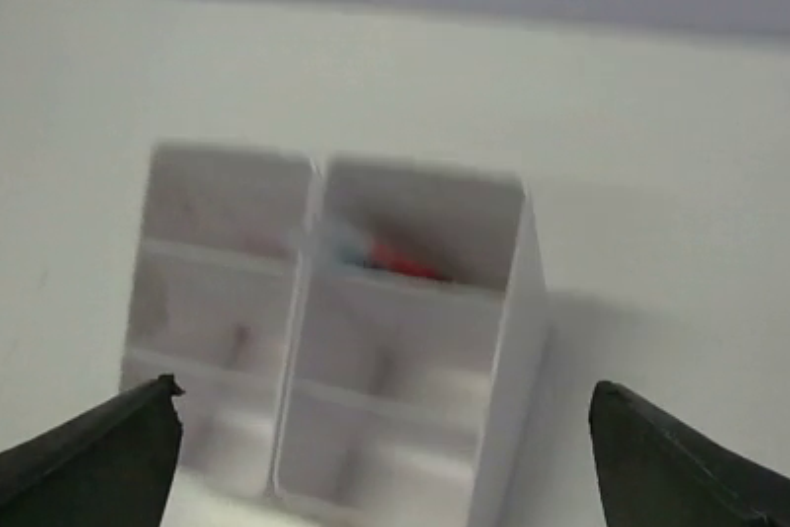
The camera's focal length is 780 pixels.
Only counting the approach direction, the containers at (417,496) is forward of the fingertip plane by 0.093 m.
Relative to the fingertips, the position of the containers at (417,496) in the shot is lower.
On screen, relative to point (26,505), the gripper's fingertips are higher.
